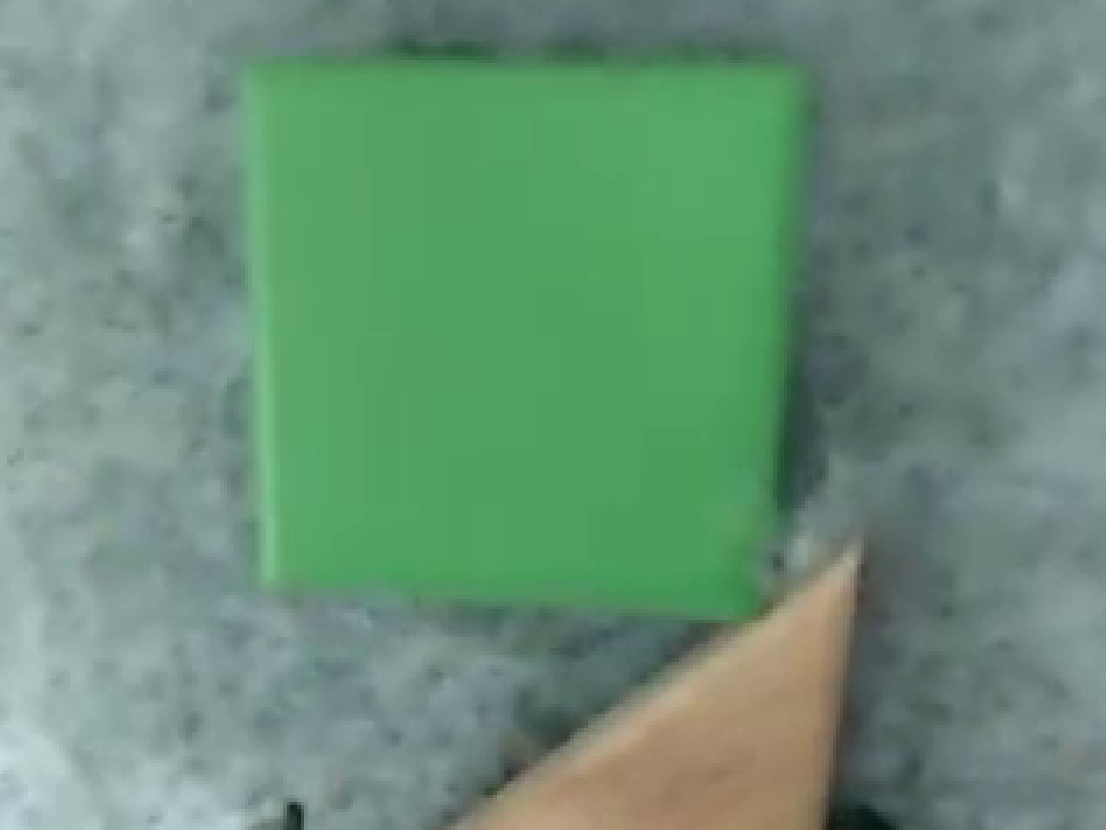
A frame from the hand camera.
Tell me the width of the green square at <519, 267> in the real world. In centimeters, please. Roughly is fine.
3 centimeters
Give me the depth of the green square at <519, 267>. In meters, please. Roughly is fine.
0.10 meters
